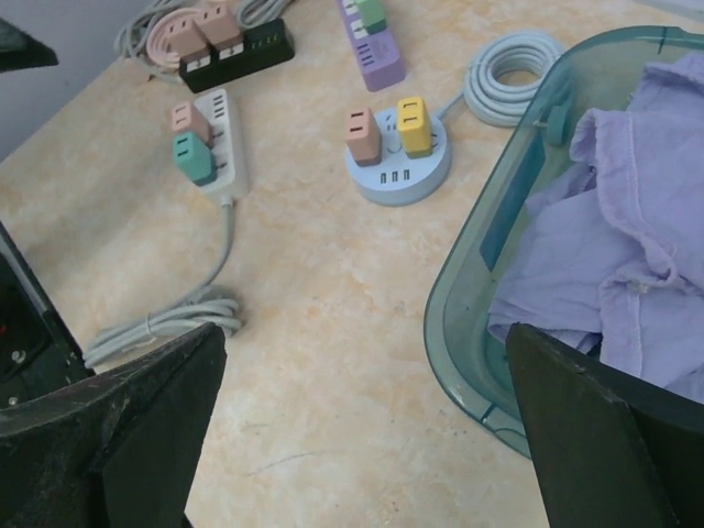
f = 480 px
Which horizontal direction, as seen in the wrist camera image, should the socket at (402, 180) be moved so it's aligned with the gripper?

Left.

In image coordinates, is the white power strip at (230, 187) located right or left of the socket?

Left.

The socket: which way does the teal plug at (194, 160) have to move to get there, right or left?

Right.

